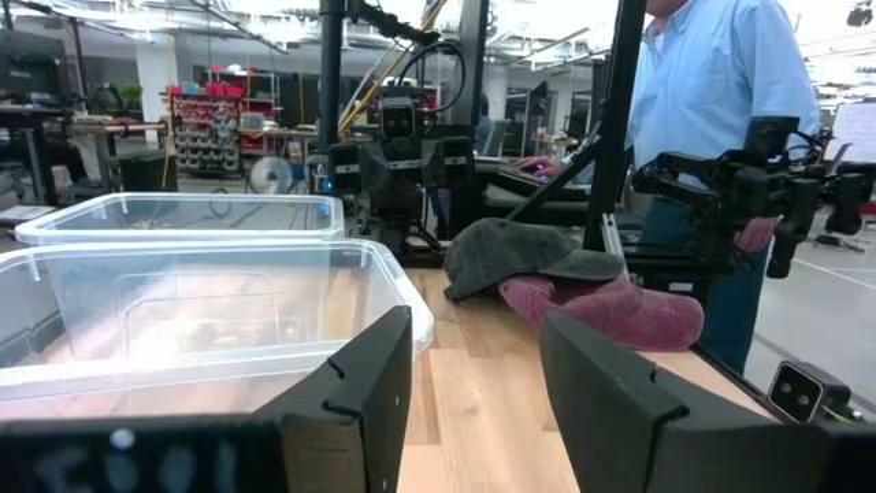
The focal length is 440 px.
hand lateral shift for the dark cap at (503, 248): right: 6.0cm
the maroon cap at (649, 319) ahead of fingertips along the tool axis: 32.8cm
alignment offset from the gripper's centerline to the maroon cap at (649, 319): right: 21.3cm; down: 17.9cm
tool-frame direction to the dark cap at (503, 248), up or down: down
